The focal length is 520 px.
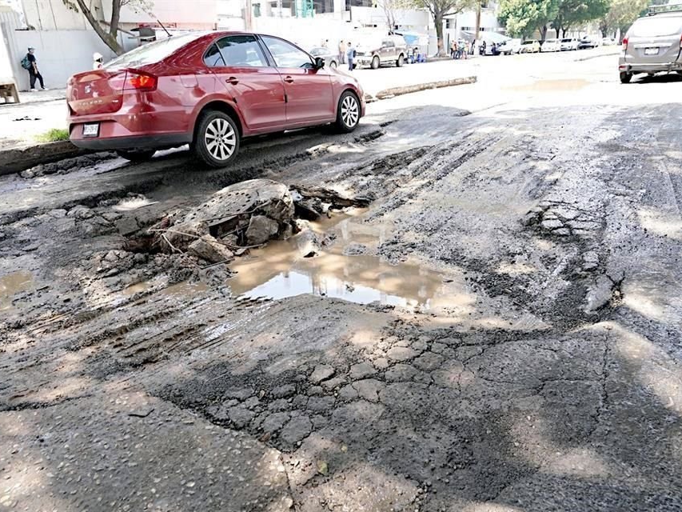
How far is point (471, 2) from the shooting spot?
146 feet

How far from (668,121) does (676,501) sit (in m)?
8.00

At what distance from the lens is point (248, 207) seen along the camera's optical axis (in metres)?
5.00

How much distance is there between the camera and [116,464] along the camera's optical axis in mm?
2280

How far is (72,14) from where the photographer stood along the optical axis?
76.5 ft

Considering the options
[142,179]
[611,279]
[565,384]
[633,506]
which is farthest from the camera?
[142,179]

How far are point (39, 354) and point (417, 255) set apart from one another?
2947 mm

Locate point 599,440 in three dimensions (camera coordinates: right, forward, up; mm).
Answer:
(1161, 2355, -829)

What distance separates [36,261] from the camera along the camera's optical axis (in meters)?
4.55

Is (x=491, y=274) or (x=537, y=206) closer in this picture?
(x=491, y=274)

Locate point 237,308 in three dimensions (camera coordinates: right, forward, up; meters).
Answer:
(-0.76, 3.78, -0.38)

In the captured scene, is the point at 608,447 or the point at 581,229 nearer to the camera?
the point at 608,447

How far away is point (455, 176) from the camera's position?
21.3 feet

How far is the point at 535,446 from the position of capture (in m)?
2.34

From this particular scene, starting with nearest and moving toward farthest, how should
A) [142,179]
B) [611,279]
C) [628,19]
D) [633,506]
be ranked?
[633,506]
[611,279]
[142,179]
[628,19]

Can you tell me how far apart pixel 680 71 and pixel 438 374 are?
14.7m

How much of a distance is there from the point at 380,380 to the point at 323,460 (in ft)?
2.11

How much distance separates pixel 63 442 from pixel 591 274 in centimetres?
358

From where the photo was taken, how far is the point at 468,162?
6.95 meters

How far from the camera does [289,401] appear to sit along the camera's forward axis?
8.73 ft

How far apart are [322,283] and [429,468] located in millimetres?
2185

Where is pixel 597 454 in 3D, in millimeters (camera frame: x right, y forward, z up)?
(1114, 2275, -863)

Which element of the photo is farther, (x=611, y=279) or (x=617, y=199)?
(x=617, y=199)
